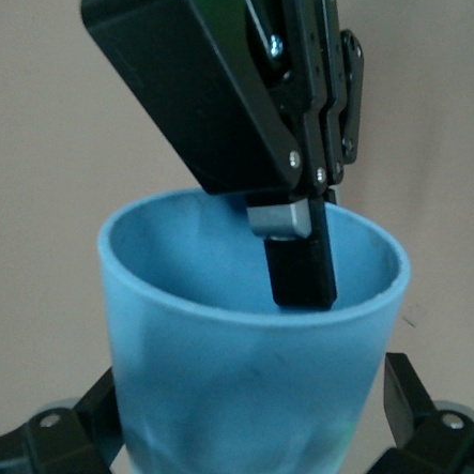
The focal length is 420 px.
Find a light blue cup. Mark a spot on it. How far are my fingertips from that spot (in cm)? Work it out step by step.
Where the fingertips would meet: pixel (265, 378), depth ≈ 16.4 cm
Light blue cup: pixel (234, 383), depth ≈ 9.3 cm
Ahead = object depth - fingertip depth = 9.3 - 16.4 = -7.1 cm
Right of the fingertips ≈ -0.2 cm
Down from the fingertips ≈ -2.6 cm
Total distance = √(ahead² + right² + down²) = √((-7.1)² + (-0.2)² + (-2.6)²) = 7.6 cm
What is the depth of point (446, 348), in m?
0.469
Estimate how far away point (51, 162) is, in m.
0.444
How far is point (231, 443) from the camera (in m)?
0.101
